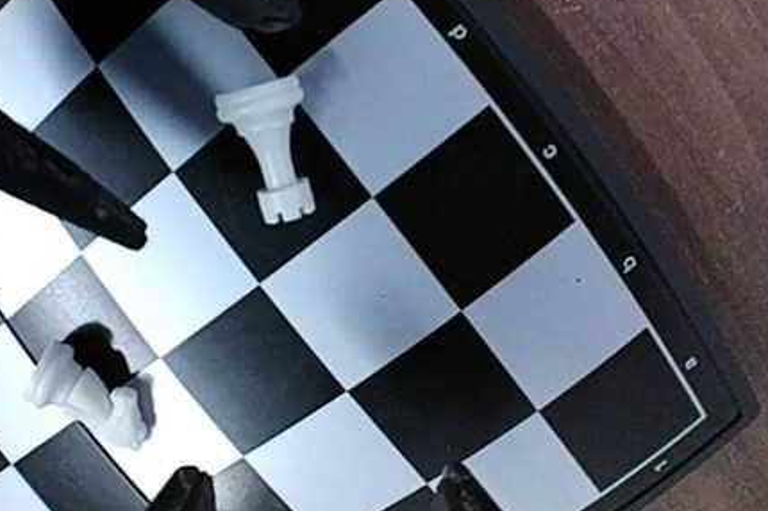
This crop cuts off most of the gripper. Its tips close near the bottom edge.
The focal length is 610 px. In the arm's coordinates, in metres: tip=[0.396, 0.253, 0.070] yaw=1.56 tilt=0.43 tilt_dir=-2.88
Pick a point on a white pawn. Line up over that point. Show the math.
White pawn: at (61, 383)
Spot straight below the gripper: (342, 407)
Gap right in the image ≈ -0.064 m
Gap up in the image ≈ 0.006 m
Image right, in the arm's axes = (cos(yaw), sin(yaw)) = (cos(1.56), sin(1.56)) = (0.011, 1.000)
Image up, in the arm's axes = (-sin(yaw), cos(yaw)) = (-1.000, 0.011)
Move = gap right * image right + gap up * image up = -0.064 * (0.011, 1.000) + 0.006 * (-1.000, 0.011) = (-0.007, -0.064) m
New position = tip + move = (0.396, 0.253) + (-0.007, -0.064) = (0.389, 0.189) m
Length of the move = sqrt((-0.007)^2 + (-0.064)^2) = 0.064 m
Lined up already (within 0.02 m)? 0.064 >= 0.02, so no
